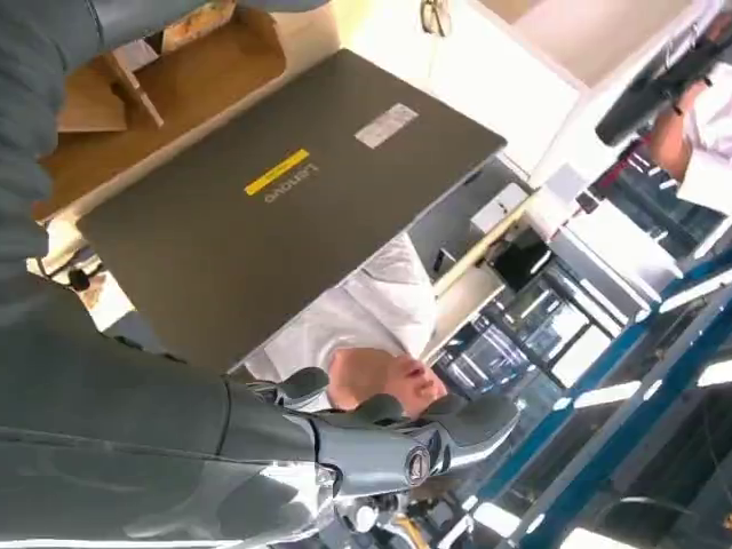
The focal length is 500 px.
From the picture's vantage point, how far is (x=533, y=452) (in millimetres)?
4954

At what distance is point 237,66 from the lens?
339 millimetres

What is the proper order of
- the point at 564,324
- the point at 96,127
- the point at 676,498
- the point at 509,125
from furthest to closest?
the point at 564,324 > the point at 676,498 > the point at 509,125 > the point at 96,127

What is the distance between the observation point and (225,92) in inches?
12.97

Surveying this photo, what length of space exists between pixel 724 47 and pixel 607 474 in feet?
13.54

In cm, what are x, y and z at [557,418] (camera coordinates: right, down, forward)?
(198.8, 149.0, 503.5)

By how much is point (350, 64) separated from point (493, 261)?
2.77 metres

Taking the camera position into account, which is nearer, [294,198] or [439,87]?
[294,198]

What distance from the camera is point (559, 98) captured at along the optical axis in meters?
0.62

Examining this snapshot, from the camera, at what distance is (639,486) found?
3532 mm

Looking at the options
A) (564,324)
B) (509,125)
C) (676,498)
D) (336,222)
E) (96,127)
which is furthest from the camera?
(564,324)

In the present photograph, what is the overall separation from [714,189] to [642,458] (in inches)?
139.17

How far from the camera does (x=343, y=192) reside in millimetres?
458

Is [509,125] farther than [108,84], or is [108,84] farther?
[509,125]

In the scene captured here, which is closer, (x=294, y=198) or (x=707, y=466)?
(x=294, y=198)

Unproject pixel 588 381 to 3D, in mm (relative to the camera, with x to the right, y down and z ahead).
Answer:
(2361, 1136, 5140)

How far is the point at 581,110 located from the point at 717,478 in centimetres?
351.6

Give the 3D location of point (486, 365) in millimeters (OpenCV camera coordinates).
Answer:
(1315, 990, 5331)

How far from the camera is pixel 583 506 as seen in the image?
387.0cm

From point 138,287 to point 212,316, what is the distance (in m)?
0.08

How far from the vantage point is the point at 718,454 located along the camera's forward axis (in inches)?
129.22

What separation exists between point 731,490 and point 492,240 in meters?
2.15

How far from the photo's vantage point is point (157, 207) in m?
0.49
